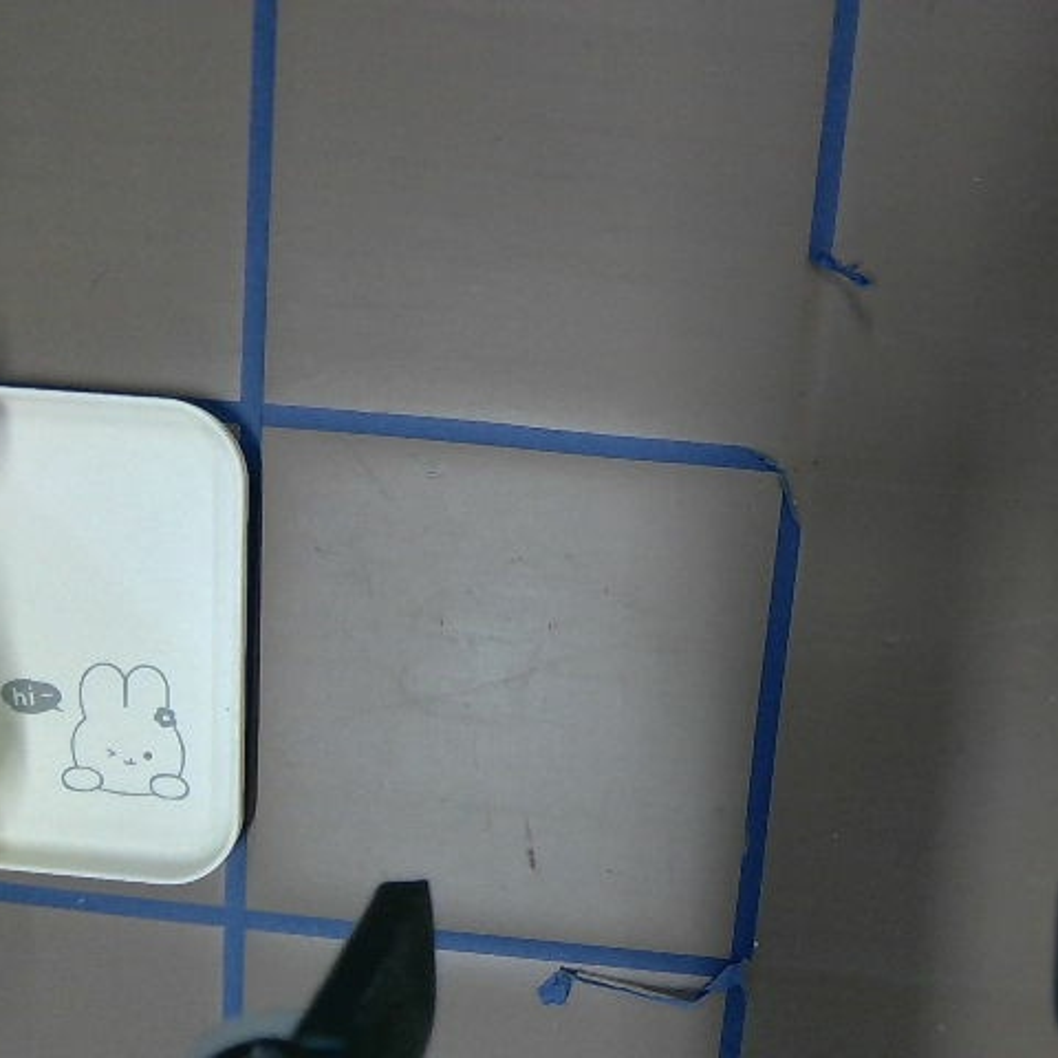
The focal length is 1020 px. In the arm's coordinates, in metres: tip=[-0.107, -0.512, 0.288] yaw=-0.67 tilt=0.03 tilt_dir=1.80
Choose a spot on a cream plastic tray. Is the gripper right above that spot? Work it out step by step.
Cream plastic tray: pixel (104, 501)
Going straight down, the gripper lands at: (724, 598)
Offset right in the image ≈ -0.276 m
Offset up in the image ≈ 0.051 m
Image right, in the arm's axes = (cos(yaw), sin(yaw)) = (cos(-0.67), sin(-0.67)) = (0.784, -0.621)
Image up, in the arm's axes = (-sin(yaw), cos(yaw)) = (0.621, 0.784)
Move = offset right × image right + offset up × image up = -0.276 × (0.784, -0.621) + 0.051 × (0.621, 0.784) = (-0.185, 0.211) m
Target = tip + move = (-0.107, -0.512) + (-0.185, 0.211) = (-0.292, -0.301) m
Distance to move = √((-0.185)² + 0.211²) = 0.281 m
Lined up (within 0.02 m)? 0.281 ≥ 0.02, so no
